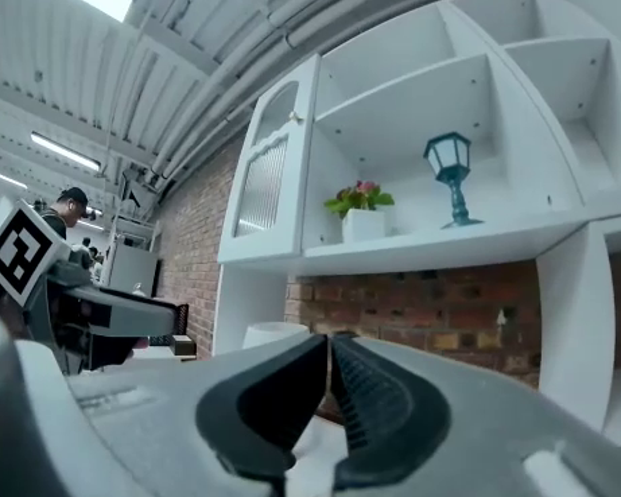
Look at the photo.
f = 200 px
| larger camera distance the spot at <358, 358> or the spot at <407, 279> | The spot at <407, 279>. |
| the spot at <268, 360> vs the spot at <237, 193> closest | The spot at <268, 360>. |
| the spot at <469, 329> range from camera | 0.395 m. |
| measured depth of the spot at <248, 212> | 0.504 m. |
| camera range to the spot at <336, 315> | 0.638 m. |
| the spot at <336, 315> to the spot at <268, 360> dist | 0.593 m. |
